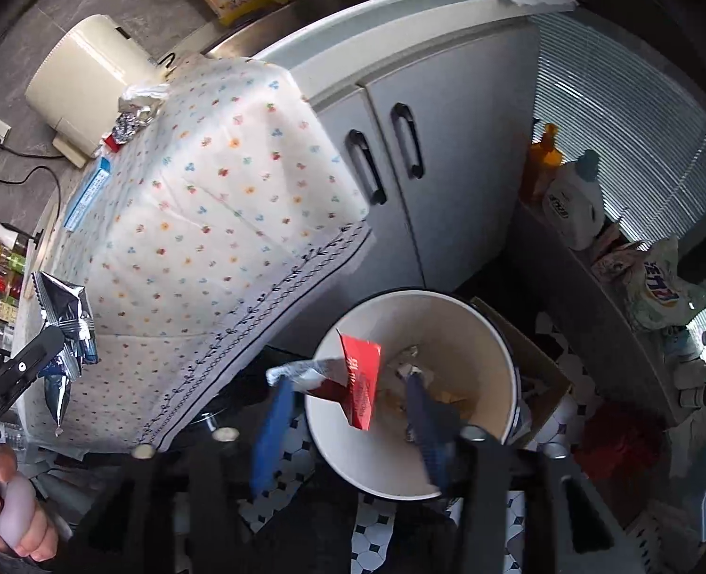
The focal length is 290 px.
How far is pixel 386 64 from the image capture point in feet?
0.70

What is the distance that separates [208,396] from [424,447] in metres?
0.48

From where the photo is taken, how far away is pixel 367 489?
258mm

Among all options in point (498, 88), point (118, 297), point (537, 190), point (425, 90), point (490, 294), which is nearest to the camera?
point (118, 297)

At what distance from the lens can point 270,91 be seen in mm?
175

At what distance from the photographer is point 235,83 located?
0.594ft

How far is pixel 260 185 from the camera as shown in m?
0.23

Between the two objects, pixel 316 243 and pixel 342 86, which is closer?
pixel 342 86

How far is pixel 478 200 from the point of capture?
51.9cm

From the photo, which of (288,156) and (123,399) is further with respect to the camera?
(123,399)

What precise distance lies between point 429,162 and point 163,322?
386 mm

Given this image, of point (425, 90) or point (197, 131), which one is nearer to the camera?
point (197, 131)

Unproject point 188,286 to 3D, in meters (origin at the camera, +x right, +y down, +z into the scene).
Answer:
(-0.165, -0.003, 0.259)

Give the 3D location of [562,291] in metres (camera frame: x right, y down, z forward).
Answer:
(0.611, 0.001, 0.684)

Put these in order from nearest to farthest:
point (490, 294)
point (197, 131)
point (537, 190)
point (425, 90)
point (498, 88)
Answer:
point (197, 131)
point (425, 90)
point (498, 88)
point (537, 190)
point (490, 294)

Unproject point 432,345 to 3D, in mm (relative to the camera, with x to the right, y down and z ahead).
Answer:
(128, 93, 450)

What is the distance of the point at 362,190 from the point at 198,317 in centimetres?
24.7

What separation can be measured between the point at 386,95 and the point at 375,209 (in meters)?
0.16

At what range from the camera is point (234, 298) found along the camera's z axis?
1.030ft

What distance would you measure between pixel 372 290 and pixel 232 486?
519 millimetres

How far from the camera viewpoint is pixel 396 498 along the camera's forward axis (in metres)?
0.24

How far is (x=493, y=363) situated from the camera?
0.951ft
